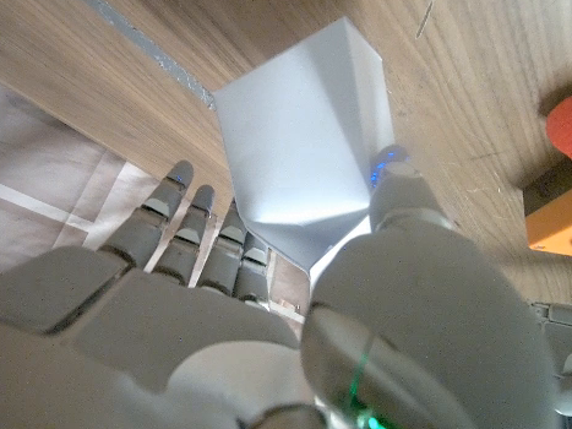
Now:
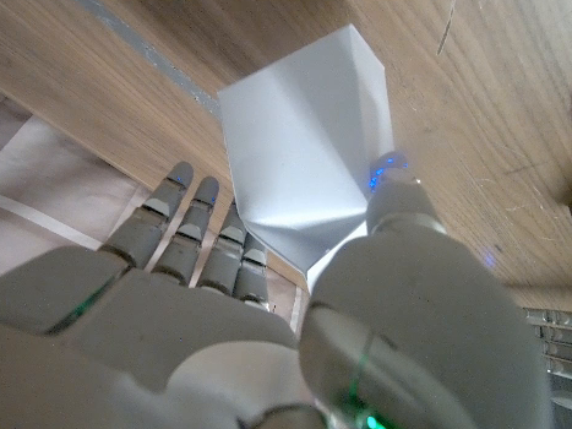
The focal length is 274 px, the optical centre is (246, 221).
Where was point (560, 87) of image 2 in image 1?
[530, 81]
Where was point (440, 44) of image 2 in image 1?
[420, 27]
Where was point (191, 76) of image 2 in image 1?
[154, 39]
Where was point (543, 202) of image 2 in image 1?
[500, 186]
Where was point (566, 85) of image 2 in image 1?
[536, 79]
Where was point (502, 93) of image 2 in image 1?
[476, 83]
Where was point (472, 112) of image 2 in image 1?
[445, 98]
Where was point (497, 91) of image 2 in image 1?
[471, 80]
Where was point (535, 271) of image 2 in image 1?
[487, 244]
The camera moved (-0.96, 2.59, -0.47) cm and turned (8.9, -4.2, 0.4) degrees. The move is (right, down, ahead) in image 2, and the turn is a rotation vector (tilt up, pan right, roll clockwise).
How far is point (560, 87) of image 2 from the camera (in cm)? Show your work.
Same point in image 1: (530, 81)
Lens distortion: small, but non-square pixels can throw off triangulation
Depth ≈ 20.5 cm
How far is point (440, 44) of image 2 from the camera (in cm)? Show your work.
Same point in image 1: (420, 27)
Lens distortion: small, but non-square pixels can throw off triangulation
Depth ≈ 20.4 cm
